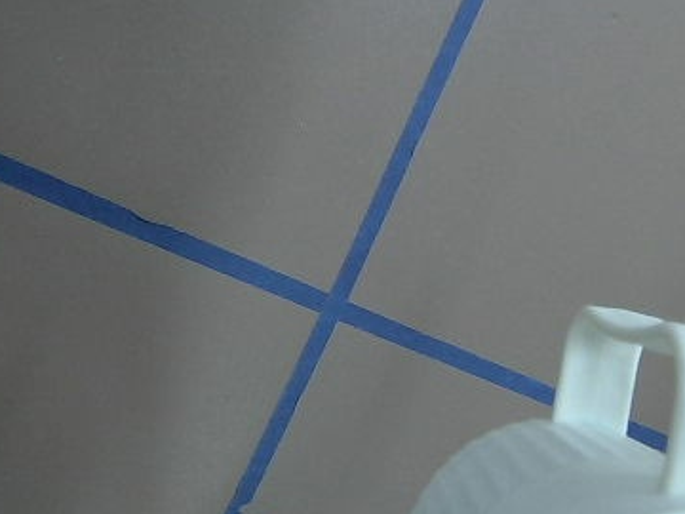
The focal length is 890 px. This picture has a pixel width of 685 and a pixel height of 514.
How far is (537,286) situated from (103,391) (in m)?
0.217

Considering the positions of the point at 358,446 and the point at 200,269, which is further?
the point at 358,446

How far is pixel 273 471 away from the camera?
1.365 ft

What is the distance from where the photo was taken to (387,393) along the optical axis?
0.430 meters

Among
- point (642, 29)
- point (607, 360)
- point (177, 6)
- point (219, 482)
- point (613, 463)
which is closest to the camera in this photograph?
point (613, 463)

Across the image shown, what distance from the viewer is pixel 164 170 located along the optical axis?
1.201ft

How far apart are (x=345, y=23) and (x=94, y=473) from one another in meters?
0.221

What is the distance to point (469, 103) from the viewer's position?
41.2 cm

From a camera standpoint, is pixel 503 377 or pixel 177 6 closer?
pixel 177 6

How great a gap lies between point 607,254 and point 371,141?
0.494 feet

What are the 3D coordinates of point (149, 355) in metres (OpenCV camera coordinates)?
(-0.082, 0.042, 0.381)

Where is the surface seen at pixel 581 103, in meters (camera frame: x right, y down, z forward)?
(0.119, -0.076, 0.435)

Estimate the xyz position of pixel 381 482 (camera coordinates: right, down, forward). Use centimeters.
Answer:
(1.9, 11.2, 44.1)

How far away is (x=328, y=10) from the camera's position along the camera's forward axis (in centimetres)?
37.7

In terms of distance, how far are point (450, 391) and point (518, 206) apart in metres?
0.098

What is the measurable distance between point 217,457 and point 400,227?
13.4 centimetres

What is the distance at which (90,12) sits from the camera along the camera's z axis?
34.2cm

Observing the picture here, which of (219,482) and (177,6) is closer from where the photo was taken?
(177,6)

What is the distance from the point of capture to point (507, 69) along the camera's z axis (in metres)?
0.415

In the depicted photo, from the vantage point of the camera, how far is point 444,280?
42.8 cm

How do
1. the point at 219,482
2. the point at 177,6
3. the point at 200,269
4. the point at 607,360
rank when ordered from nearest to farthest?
1. the point at 607,360
2. the point at 177,6
3. the point at 200,269
4. the point at 219,482

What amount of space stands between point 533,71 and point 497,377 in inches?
6.10

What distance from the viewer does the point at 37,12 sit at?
0.335 m
